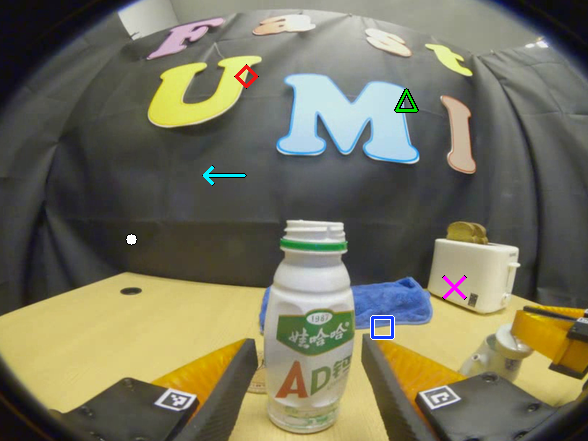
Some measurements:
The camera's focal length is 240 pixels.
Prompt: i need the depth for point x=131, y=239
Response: ~57.7 centimeters

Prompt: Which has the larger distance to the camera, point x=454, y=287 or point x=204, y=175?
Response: point x=204, y=175

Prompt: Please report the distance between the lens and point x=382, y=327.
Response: ~36.1 centimeters

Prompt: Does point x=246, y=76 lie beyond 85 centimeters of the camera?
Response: no

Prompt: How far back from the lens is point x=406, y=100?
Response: ~55.4 centimeters

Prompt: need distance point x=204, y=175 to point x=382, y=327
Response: ~56.3 centimeters

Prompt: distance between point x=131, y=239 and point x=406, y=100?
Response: ~94.6 centimeters

